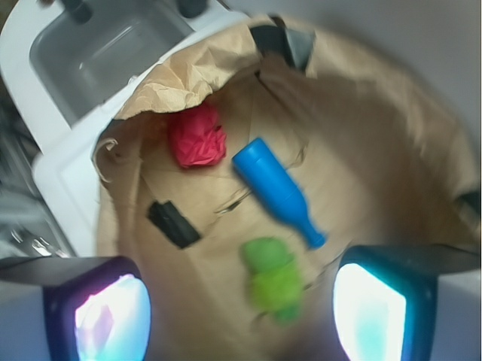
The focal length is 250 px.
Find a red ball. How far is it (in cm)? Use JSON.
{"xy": [196, 136], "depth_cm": 20.6}
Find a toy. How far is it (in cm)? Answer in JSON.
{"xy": [273, 281], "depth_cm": 20.1}
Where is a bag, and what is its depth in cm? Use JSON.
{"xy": [392, 144], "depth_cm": 19.3}
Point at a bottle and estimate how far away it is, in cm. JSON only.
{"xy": [277, 191], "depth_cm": 21.3}
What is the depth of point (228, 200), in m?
0.242
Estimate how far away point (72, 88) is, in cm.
33.2
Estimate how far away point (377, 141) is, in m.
0.206
